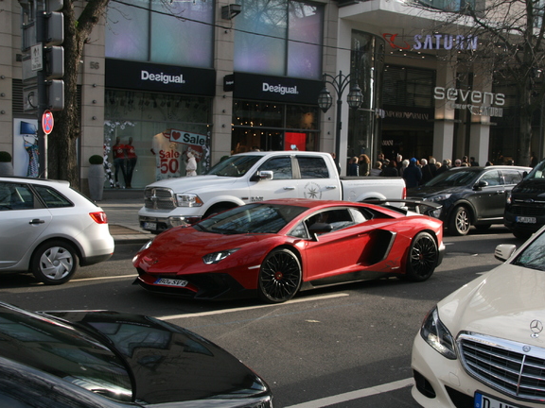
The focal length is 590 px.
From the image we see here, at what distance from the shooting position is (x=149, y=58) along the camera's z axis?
2089cm

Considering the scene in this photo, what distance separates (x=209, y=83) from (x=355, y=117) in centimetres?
718

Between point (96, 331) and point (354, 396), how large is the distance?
217cm

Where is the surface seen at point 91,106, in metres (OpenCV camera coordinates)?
(-6.00, -3.24, 19.74)

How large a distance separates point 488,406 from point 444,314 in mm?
797

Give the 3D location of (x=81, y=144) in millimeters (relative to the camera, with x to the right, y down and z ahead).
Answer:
(-6311, -1989, 19728)

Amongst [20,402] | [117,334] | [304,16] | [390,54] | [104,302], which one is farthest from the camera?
[390,54]

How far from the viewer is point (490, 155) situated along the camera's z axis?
3666 centimetres

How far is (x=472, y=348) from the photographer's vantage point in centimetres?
359

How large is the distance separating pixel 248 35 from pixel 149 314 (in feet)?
59.6

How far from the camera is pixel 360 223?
27.0 ft

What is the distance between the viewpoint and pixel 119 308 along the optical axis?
6993mm

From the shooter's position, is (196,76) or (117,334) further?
(196,76)

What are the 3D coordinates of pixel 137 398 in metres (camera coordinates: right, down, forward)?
(-0.55, 0.80, 2.44)

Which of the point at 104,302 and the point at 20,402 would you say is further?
the point at 104,302

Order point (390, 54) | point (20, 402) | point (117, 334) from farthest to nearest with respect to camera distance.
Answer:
point (390, 54)
point (117, 334)
point (20, 402)

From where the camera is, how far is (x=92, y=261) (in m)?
8.53

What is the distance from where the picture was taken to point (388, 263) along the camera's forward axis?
8.33 meters

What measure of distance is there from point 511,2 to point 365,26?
6861 mm

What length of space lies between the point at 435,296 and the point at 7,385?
22.0 ft

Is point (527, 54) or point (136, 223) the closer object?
point (136, 223)

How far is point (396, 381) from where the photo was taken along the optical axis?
4872 mm

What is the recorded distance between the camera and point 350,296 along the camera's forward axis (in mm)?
7883
